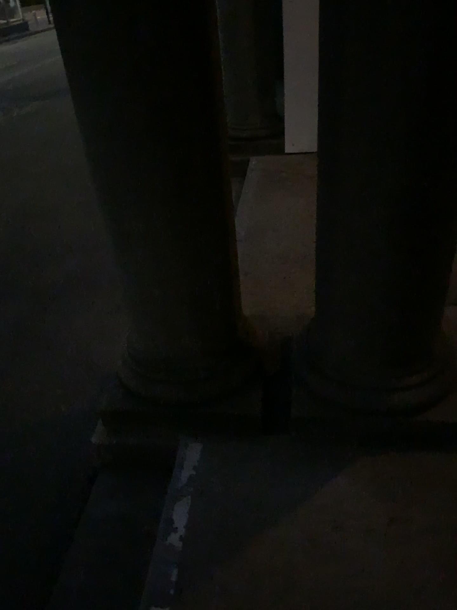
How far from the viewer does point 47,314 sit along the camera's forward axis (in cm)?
289

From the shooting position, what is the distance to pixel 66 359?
8.22 ft

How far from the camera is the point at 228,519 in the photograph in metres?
1.50

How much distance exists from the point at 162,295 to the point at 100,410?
63 cm

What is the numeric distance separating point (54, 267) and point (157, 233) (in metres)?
2.16

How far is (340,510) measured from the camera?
1487mm

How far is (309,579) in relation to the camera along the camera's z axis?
1335 mm

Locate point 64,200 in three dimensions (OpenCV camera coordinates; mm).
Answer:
(-1434, -862, 4430)

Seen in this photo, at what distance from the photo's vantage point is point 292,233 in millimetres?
2941

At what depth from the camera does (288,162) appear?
12.7ft

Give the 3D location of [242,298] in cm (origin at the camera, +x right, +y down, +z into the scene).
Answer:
(7, 0, 243)

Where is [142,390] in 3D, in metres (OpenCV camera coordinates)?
(-0.30, 0.33, 1.78)

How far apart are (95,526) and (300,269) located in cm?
152

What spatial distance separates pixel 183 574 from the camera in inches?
54.5

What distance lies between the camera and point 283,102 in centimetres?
408

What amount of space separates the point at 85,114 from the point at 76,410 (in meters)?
1.33
